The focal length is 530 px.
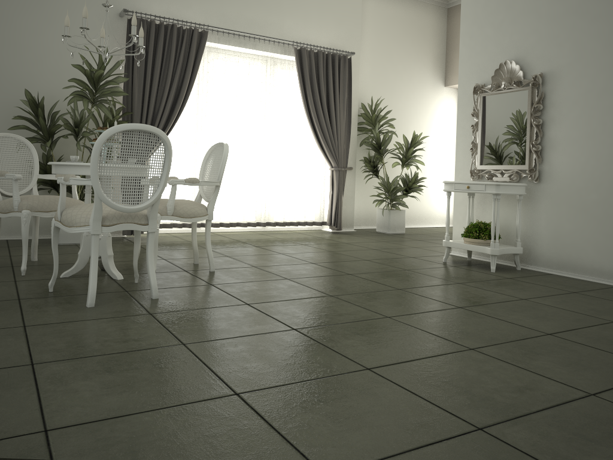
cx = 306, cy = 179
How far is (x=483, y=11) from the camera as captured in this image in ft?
18.2

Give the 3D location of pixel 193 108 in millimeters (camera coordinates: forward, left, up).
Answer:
(7041, 1503, 949)

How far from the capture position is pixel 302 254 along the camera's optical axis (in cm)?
538

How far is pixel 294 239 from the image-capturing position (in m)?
6.66

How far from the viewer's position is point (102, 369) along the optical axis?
2.08 metres

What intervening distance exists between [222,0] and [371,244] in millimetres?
3699

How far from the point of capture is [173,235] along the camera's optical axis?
6.64 metres

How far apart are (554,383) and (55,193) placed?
18.0ft

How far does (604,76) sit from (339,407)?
392cm

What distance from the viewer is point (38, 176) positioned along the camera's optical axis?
447cm

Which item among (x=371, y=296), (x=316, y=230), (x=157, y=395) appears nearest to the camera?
(x=157, y=395)

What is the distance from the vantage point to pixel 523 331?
9.30 ft

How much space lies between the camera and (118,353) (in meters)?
2.27

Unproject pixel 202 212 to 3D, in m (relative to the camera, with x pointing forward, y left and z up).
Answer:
(4.20, 0.82, -0.26)

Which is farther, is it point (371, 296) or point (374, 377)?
point (371, 296)

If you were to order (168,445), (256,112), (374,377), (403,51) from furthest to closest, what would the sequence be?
1. (403,51)
2. (256,112)
3. (374,377)
4. (168,445)

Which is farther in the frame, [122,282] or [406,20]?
[406,20]

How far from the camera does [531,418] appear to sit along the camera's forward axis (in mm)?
1772

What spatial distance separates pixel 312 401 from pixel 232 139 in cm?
536

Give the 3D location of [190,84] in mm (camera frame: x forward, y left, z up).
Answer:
(6511, 1434, 1173)

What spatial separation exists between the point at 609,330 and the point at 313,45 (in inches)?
216

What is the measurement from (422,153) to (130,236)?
5157mm

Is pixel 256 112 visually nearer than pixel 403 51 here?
Yes
